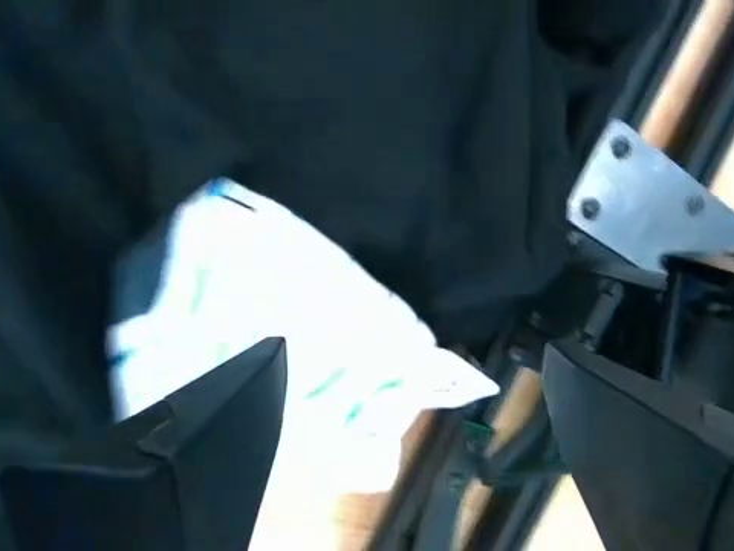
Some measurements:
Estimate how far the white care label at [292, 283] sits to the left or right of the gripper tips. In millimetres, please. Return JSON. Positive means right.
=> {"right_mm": -37}
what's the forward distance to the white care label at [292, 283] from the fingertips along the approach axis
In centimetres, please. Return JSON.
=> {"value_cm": 4.8}
